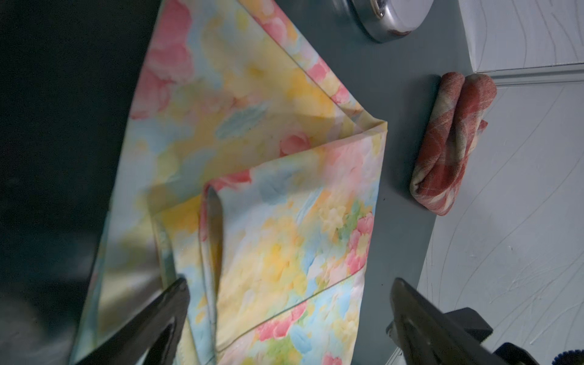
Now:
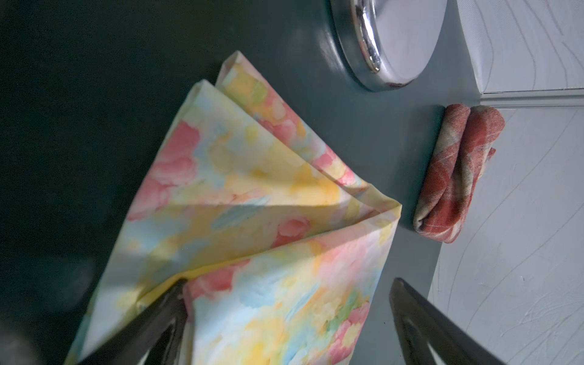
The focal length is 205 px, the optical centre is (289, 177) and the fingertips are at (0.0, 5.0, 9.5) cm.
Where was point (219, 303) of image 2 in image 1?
[243, 194]
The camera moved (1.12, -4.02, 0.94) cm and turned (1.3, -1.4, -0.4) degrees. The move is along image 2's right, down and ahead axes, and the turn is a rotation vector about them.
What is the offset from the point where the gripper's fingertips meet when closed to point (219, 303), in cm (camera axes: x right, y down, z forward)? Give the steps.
In image 1: (243, 194)
Lens distortion: small
Corrected for the turn = (243, 194) rotated by (-1.3, 1.4, 0.4) degrees = (248, 198)
Shift in y = 198 - 303 = -105 px
Pixels from centre = 198 - 177 = 21 px
Depth = (focal length * move down - pixels from centre * move ahead) / shift = (205 * (-4.02) - 21 * 0.94) / (-105) = (-824.1 - 19.74) / (-105) = -843.84 / (-105) = 8.0 cm
Right of the camera: about -2.8 cm
Down from the camera: about 4.7 cm
Offset = (right, down, depth) - fingertips = (-2.8, 4.7, 8.0) - (0.0, 5.0, 9.5) = (-2.8, -0.3, -1.5) cm
Between the fingers? maybe
